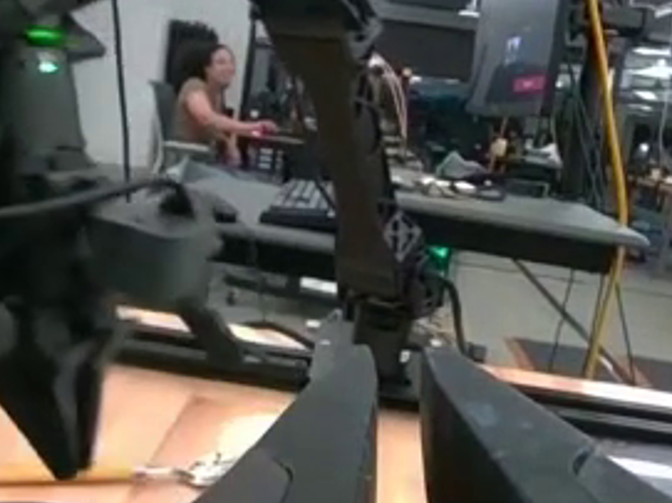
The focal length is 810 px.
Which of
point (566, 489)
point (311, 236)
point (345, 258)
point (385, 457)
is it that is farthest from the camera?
point (311, 236)

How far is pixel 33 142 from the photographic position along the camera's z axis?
0.345m

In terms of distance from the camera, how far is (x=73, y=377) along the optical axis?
361 mm

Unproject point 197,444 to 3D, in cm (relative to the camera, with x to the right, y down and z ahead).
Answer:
(-10.3, 14.2, 59.4)

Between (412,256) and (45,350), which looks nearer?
(45,350)

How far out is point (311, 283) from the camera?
43.89 inches

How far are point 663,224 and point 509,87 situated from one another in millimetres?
4039

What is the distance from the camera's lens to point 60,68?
1.172 feet

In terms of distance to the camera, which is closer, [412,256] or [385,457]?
[385,457]

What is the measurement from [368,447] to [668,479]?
64.4 cm

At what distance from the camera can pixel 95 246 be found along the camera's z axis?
349 millimetres

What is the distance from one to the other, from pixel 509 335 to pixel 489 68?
2146mm

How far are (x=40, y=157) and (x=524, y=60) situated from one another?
0.968m

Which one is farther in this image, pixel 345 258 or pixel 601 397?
pixel 601 397

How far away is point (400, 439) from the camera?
659mm

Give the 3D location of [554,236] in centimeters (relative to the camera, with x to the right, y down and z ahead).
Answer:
(30.6, -2.1, 113.0)

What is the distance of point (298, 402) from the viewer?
3.40 inches

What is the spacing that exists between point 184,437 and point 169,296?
0.906ft

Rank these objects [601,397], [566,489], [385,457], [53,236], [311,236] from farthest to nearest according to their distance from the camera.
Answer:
[311,236] → [601,397] → [385,457] → [53,236] → [566,489]

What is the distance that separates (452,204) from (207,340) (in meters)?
0.557

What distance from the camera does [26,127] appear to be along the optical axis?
1.119ft

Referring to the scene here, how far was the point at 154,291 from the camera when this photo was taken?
0.355m

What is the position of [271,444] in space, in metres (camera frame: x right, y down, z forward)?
(-0.006, 0.018, 0.076)
